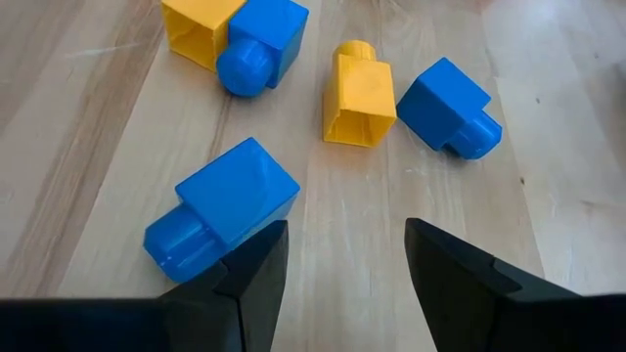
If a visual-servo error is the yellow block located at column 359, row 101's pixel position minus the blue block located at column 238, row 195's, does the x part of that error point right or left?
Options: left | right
right
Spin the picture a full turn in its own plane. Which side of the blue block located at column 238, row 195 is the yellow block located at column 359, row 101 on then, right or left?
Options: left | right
right
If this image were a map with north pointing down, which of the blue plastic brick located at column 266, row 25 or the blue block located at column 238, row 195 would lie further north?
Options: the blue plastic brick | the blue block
the blue block
